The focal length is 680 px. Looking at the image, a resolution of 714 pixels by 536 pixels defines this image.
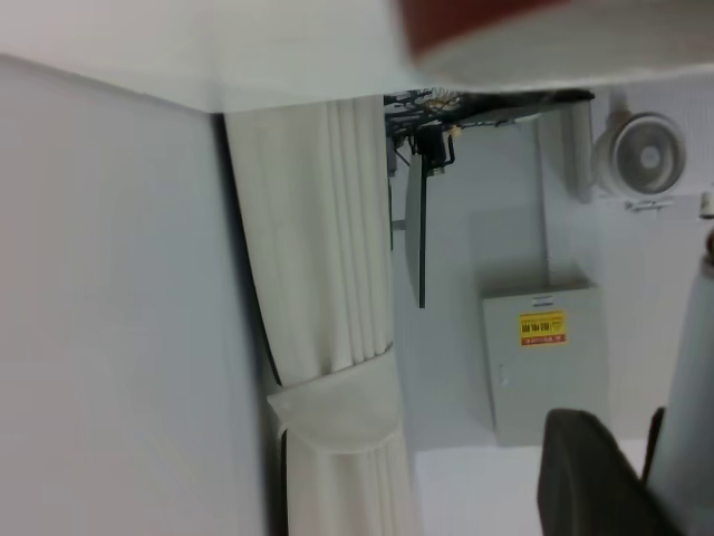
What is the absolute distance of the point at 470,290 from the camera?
132.30 inches

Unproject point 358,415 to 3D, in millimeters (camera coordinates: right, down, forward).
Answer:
(10, 177, 842)

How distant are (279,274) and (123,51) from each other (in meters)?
0.408

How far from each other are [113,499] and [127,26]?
1.072 feet

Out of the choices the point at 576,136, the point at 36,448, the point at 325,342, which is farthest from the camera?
the point at 576,136

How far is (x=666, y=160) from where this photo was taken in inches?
93.78

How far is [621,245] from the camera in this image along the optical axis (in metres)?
3.229

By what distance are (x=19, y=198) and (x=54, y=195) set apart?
0.128ft

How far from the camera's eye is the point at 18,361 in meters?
0.407

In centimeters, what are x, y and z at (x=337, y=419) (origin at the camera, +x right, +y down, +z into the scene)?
(-1.7, 18.0, 83.8)

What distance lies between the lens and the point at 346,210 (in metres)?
0.817

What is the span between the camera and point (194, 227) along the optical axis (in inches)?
28.23

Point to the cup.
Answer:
(491, 24)

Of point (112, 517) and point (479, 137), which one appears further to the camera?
point (479, 137)

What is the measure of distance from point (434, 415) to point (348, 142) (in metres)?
2.846

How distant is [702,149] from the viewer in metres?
2.804

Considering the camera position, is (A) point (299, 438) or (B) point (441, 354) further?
(B) point (441, 354)

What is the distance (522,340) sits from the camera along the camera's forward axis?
3.346 m
